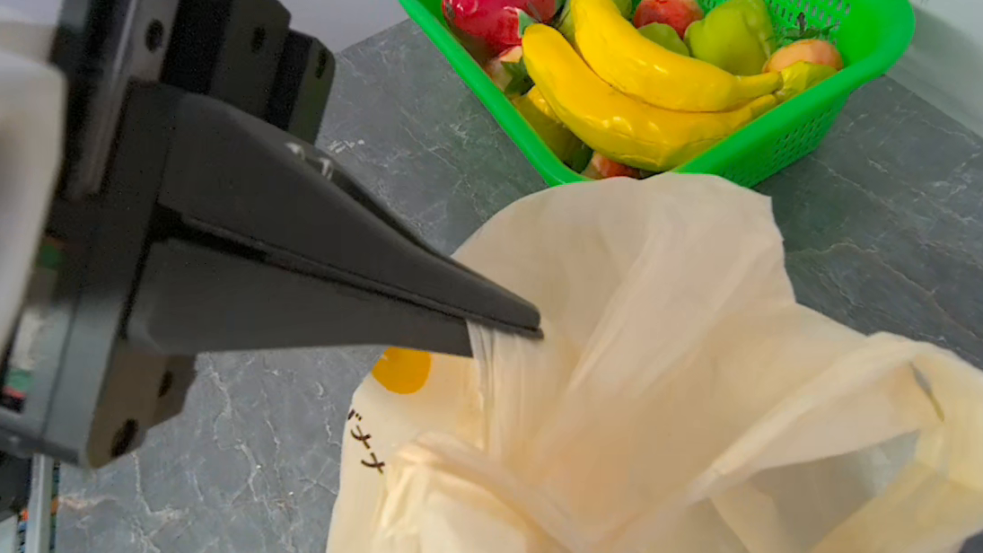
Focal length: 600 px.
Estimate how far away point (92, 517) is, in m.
0.418
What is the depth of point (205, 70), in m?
0.132
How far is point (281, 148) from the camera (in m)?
0.117
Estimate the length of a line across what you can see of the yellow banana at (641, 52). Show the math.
Actual size ~ 13.3 cm
Endpoints: (574, 17), (742, 105)
Apparent size = sqrt((742 - 574)**2 + (105 - 17)**2) = 190 px
